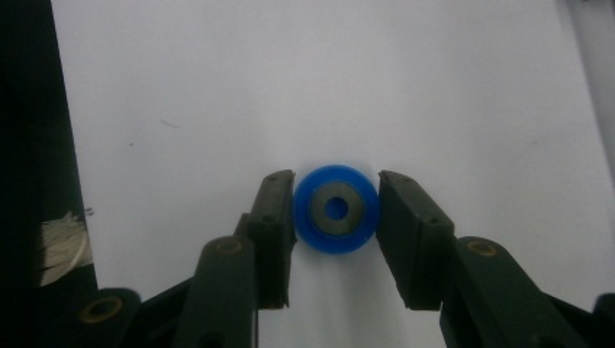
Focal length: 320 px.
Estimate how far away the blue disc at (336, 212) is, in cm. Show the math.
True span ≈ 2.4 cm
Endpoints: (336, 166), (336, 253)
Apparent span = 253 − 166 = 87 px
Distance = focal length × true span ÷ apparent span = 320 × 2.4 ÷ 87 = 8.8 cm
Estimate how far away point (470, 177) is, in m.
0.117
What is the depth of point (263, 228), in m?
0.069
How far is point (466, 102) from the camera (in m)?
0.119
